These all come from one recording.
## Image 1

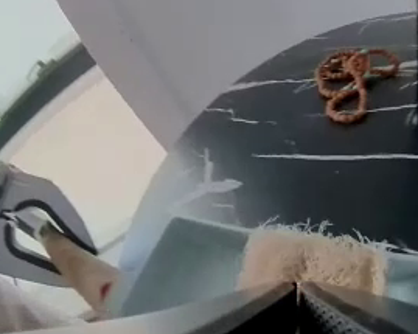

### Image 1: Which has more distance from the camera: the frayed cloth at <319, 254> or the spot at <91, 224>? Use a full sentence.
Comparing the spot at <91, 224> with the frayed cloth at <319, 254>, the object at greater depth is the spot at <91, 224>.

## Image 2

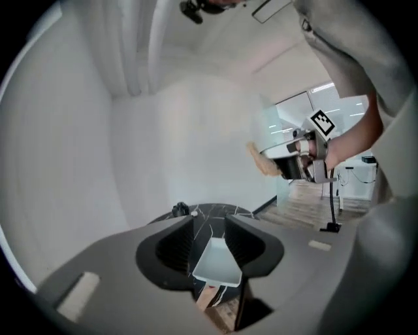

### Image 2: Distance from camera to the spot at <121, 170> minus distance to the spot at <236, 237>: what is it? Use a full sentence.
The range offset of the spot at <121, 170> beyond the spot at <236, 237> is 67.6 centimetres.

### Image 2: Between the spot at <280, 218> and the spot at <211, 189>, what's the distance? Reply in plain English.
Straight-line distance, the spot at <280, 218> to the spot at <211, 189>: 137.8 centimetres.

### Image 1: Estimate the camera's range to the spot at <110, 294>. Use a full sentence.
The spot at <110, 294> appears at a camera distance of 18.0 centimetres.

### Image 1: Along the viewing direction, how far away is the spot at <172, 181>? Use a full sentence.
Relative to the camera, the spot at <172, 181> sits at a depth of 30.7 centimetres.

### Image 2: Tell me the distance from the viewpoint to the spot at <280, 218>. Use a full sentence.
The spot at <280, 218> lies at roughly 137.9 centimetres from the camera.

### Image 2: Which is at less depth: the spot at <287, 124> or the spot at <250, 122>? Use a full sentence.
Between the spot at <287, 124> and the spot at <250, 122>, the lens is nearest to the spot at <250, 122>.

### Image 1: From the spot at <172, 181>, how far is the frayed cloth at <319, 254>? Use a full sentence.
In the real scene, the spot at <172, 181> and the frayed cloth at <319, 254> are separated by 22.5 centimetres, point to point.

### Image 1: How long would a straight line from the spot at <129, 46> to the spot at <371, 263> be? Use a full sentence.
Taking depth into account, the spot at <129, 46> and the spot at <371, 263> are 66.5 centimetres apart.

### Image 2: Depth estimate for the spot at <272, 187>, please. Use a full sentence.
The depth at the spot at <272, 187> is 179.1 centimetres.

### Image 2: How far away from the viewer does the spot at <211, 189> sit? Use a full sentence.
From the look of it, the spot at <211, 189> is 117.1 centimetres from the camera.

